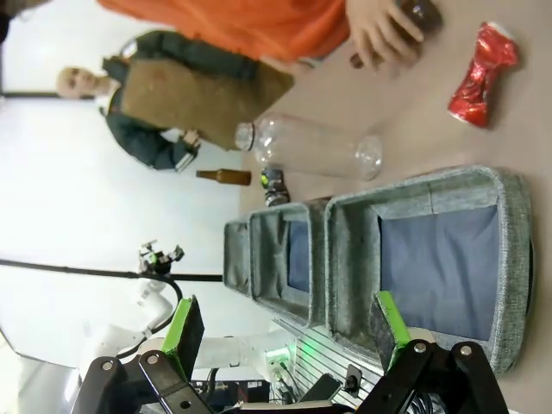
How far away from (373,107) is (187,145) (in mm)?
1035

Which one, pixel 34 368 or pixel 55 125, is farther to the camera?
pixel 34 368

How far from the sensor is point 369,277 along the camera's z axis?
18.62 inches

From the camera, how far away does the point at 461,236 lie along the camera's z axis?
0.33 meters

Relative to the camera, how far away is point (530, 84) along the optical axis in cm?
24.4

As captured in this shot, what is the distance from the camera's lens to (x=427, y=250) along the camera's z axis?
1.253ft

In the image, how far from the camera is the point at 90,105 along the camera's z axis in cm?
137.9

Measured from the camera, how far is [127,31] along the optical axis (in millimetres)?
1385

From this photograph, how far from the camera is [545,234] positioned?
236 mm

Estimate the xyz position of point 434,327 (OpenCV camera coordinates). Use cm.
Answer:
(20.5, 14.8, 35.6)

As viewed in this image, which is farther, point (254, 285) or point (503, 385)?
point (254, 285)

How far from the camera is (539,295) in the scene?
235 mm

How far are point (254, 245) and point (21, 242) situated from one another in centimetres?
136.0

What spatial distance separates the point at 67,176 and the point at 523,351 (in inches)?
68.84

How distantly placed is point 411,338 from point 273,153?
36.1 centimetres

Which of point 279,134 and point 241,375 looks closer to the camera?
point 279,134

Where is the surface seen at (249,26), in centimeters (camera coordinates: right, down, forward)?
(-5.8, -40.5, 59.8)
